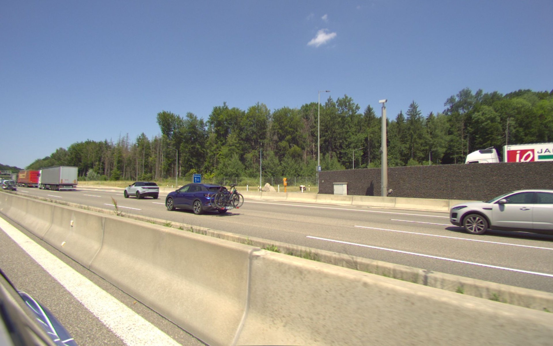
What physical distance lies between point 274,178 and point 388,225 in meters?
57.9

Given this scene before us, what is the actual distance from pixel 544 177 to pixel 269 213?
19.1 meters

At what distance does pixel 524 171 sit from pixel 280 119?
60.3m

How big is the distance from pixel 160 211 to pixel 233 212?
20.5 ft

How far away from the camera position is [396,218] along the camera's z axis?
15.3 meters

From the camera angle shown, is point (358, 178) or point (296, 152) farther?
point (296, 152)

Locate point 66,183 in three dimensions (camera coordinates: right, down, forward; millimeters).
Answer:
(-32080, 1802, 44748)

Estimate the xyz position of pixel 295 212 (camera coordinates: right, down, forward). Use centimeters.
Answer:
(146, 246, 1778)

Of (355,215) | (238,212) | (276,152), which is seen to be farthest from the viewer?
(276,152)

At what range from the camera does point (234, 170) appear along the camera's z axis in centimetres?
7030

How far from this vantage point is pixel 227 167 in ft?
238

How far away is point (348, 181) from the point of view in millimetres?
29302

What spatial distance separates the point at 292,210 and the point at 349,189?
1199cm

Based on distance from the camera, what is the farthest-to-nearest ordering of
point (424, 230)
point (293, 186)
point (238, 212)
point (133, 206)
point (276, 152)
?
point (276, 152) → point (293, 186) → point (133, 206) → point (238, 212) → point (424, 230)

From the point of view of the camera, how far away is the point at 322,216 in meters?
16.0

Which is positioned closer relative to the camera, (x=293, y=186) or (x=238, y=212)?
(x=238, y=212)

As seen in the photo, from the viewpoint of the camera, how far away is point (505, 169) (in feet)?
66.9

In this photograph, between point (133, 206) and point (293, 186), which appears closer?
point (133, 206)

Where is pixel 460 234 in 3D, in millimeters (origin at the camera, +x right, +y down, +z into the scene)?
(6674, 2145, 10208)

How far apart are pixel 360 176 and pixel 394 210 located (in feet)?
25.1

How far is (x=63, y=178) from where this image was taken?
44.6m

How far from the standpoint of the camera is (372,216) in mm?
15994

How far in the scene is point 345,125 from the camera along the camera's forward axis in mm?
75495
